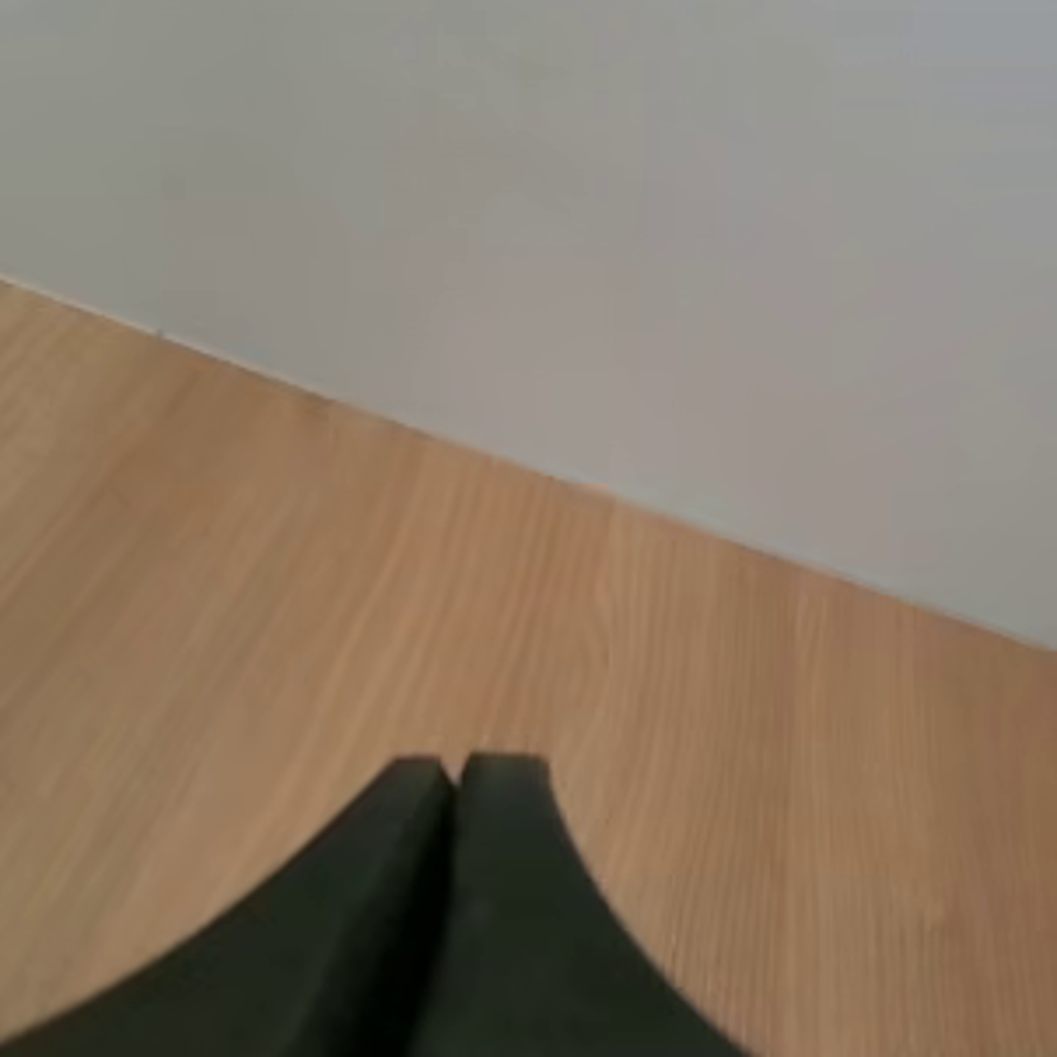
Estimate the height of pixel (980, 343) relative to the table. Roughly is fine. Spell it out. Twelve centimetres
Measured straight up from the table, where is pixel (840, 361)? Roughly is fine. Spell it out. Ten centimetres
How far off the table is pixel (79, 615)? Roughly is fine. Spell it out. Zero centimetres
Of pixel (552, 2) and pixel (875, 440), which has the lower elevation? Pixel (875, 440)
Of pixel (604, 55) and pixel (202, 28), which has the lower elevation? Pixel (202, 28)
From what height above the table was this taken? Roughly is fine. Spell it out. Thirty-three centimetres
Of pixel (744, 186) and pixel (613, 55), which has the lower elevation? Pixel (744, 186)
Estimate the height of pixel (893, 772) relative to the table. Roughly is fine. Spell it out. Zero centimetres
